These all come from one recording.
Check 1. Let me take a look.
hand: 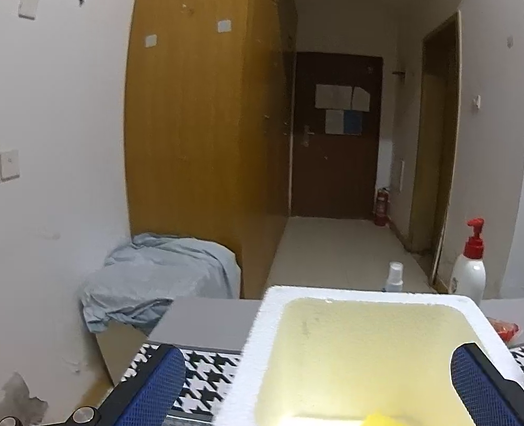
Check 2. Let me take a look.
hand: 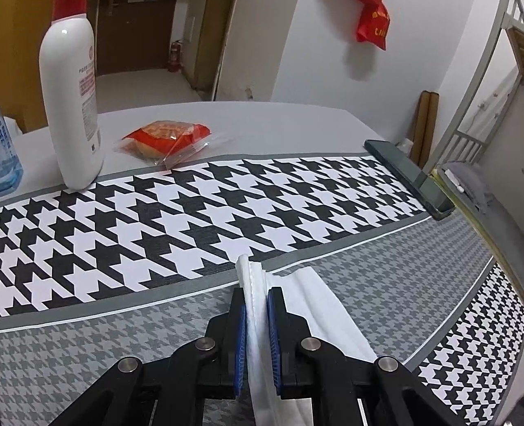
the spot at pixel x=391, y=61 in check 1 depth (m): 3.40
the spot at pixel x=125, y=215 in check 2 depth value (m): 0.18
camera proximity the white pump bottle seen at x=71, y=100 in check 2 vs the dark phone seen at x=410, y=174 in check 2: white pump bottle
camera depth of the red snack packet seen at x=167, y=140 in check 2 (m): 0.22
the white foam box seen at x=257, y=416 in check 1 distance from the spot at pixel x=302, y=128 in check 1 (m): 3.86
